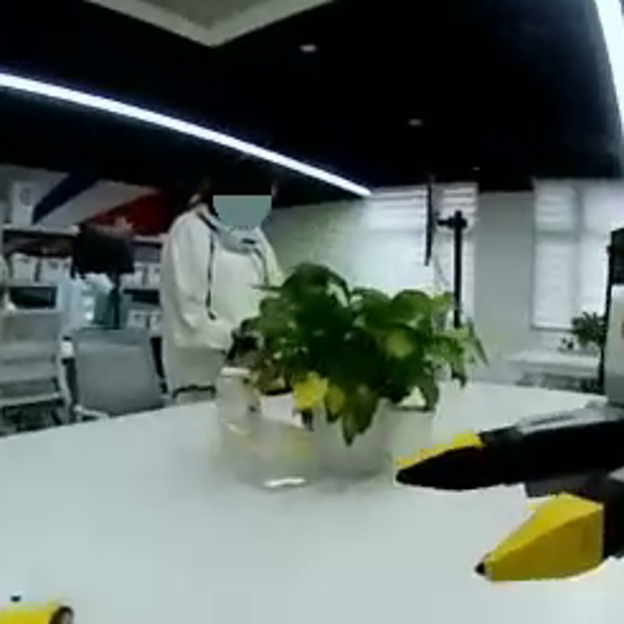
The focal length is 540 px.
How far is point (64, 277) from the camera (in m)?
4.89
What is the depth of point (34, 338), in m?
2.61
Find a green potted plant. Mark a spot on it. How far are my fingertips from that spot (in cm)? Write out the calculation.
Where the fingertips would meet: at (355, 575), depth ~ 12.4 cm
Green potted plant: at (348, 361), depth ~ 78.3 cm
Ahead = object depth - fingertip depth = 78.3 - 12.4 = 65.9 cm
Right of the fingertips ~ -2.3 cm
Down from the fingertips ~ -6.2 cm
Total distance = sqrt(ahead**2 + right**2 + down**2) = sqrt(65.9**2 + (-2.3)**2 + (-6.2)**2) = 66.2 cm
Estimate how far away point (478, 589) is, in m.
0.49
